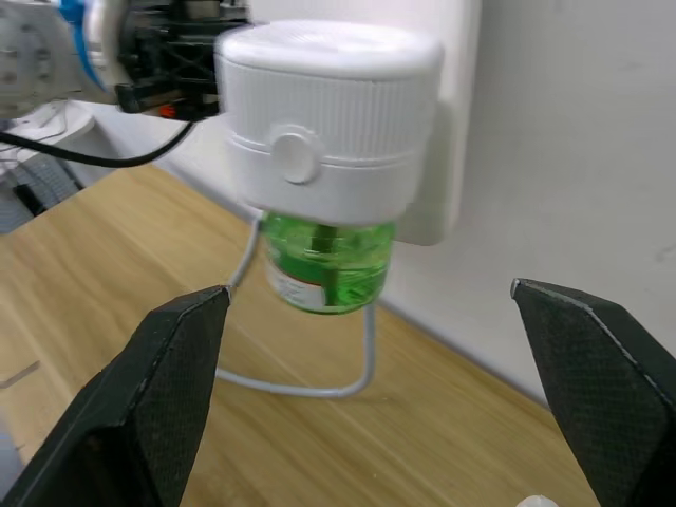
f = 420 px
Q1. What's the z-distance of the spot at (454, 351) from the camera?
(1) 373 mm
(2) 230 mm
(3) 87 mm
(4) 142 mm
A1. 1

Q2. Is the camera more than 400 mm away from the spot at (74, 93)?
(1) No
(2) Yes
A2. 1

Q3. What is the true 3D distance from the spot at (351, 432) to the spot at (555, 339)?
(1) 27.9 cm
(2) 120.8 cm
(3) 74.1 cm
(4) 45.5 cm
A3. 1

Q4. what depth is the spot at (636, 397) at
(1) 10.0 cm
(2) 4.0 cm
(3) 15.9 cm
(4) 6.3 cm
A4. 4

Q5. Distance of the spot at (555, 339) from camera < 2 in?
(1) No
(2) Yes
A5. 1

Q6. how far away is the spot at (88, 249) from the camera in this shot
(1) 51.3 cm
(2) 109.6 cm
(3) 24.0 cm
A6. 1

